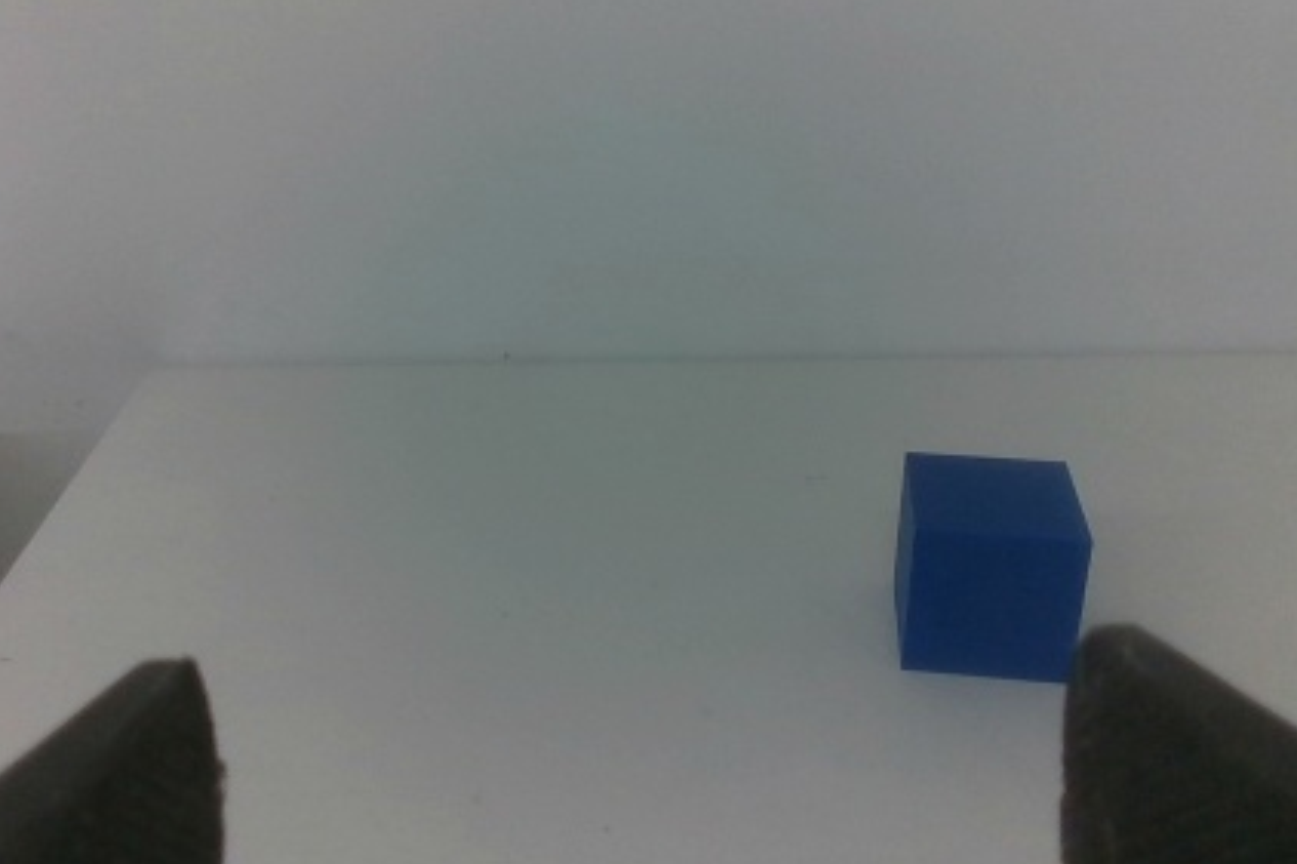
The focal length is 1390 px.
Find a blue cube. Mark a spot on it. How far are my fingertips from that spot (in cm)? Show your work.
Where the fingertips would meet: at (653, 750), depth ≈ 11.9 cm
Blue cube: at (994, 542), depth ≈ 40.6 cm
Ahead = object depth − fingertip depth = 40.6 − 11.9 = 28.7 cm
Right of the fingertips ≈ 10.9 cm
Down from the fingertips ≈ 1.4 cm
Straight-line distance = √(ahead² + right² + down²) = √(28.7² + 10.9² + 1.4²) = 30.7 cm
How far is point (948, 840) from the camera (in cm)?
36.8
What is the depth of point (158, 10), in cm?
58.3
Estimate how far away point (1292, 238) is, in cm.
62.1
